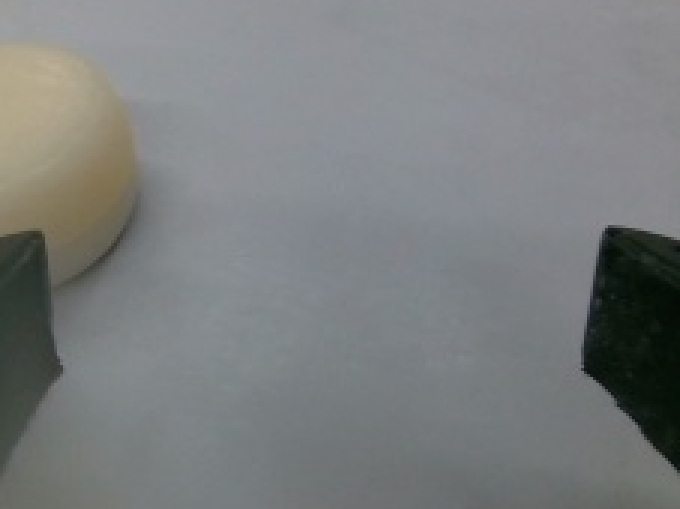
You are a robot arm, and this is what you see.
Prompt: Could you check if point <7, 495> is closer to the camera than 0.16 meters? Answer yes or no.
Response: yes

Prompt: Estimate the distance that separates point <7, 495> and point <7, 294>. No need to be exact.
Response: 0.07 meters

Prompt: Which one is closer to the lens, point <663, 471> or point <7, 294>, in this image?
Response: point <7, 294>

